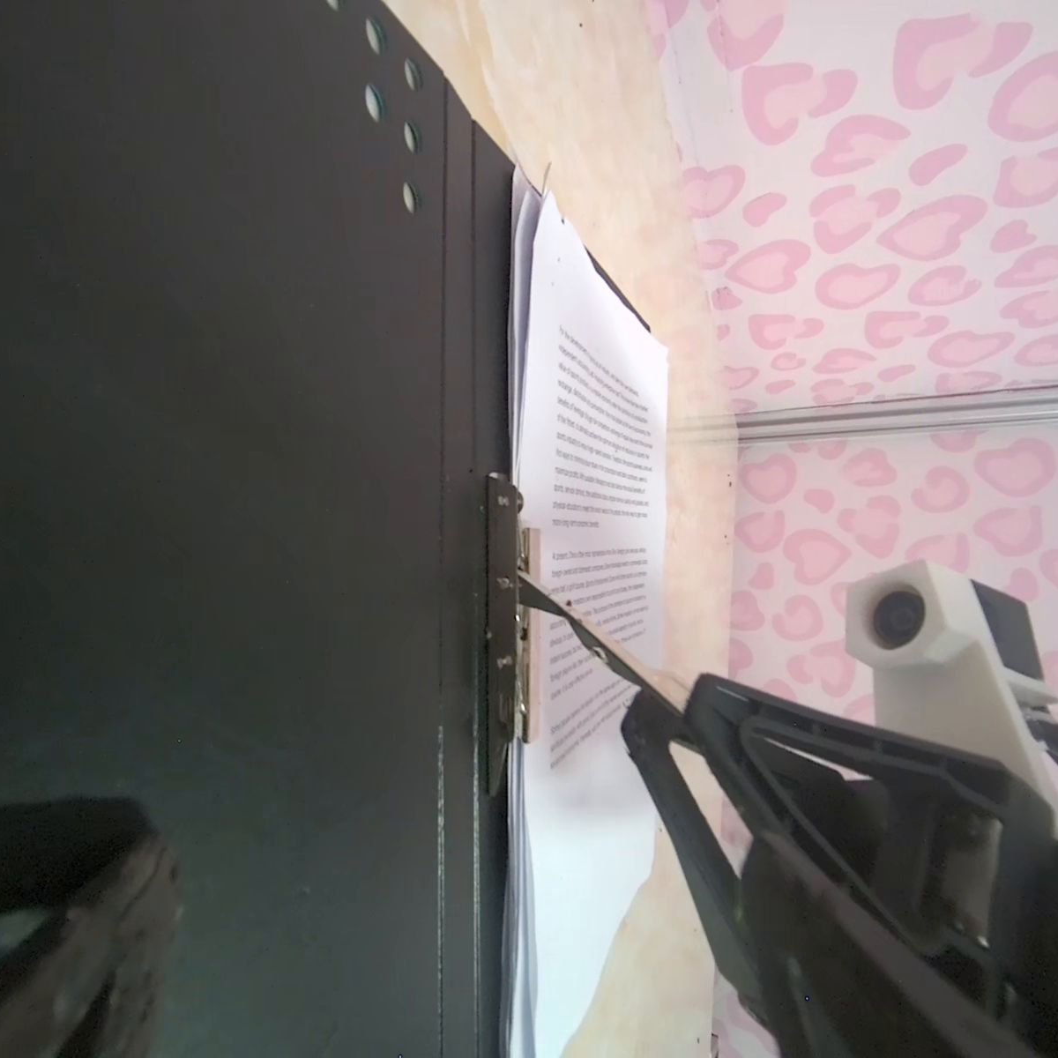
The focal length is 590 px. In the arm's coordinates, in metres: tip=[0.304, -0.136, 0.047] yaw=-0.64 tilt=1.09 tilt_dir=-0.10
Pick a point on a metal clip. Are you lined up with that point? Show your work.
Metal clip: pixel (508, 622)
Spot straight below the gripper: (271, 811)
Error right in the image ≈ 0.090 m
Error up in the image ≈ 0.022 m
Image right, in the arm's axes = (cos(yaw), sin(yaw)) = (cos(-0.64), sin(-0.64)) = (0.802, -0.597)
Image up, in the arm's axes = (-sin(yaw), cos(yaw)) = (0.597, 0.802)
Move = error right · image right + error up · image up = 0.090 · (0.802, -0.597) + 0.022 · (0.597, 0.802) = (0.085, -0.036) m
New position = tip + move = (0.304, -0.136) + (0.085, -0.036) = (0.389, -0.172) m
Distance to move = √(0.085² + (-0.036)²) = 0.092 m
Lined up (within 0.02 m)? 0.092 ≥ 0.02, so no
